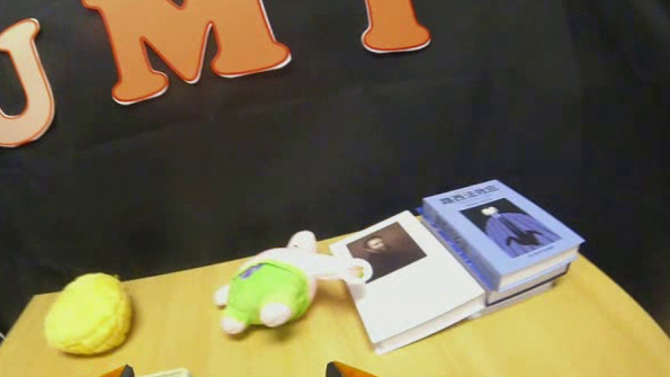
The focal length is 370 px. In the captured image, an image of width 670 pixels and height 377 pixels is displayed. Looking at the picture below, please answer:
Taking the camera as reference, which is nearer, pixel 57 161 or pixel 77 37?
pixel 77 37

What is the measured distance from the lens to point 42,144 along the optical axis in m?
0.616

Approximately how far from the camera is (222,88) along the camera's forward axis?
66.4 centimetres

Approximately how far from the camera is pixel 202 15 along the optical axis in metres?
0.602

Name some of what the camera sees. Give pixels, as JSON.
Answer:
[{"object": "wooden table", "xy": [546, 349]}]

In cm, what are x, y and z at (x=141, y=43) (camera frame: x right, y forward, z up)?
(-35.0, 59.6, 33.8)

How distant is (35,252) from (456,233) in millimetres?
958

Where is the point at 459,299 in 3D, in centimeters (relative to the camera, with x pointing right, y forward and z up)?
(16.7, 43.5, -15.3)

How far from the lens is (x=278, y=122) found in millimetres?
710

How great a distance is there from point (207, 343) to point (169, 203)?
38.1 centimetres

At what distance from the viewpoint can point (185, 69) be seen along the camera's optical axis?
2.081ft

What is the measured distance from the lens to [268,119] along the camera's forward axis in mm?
705

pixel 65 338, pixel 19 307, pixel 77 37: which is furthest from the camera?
pixel 19 307

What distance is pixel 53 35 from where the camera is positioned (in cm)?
53.9

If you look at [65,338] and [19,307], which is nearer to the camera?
[65,338]

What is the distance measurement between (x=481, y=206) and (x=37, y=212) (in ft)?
3.090

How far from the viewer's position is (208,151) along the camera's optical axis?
27.71 inches

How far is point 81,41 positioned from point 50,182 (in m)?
0.379
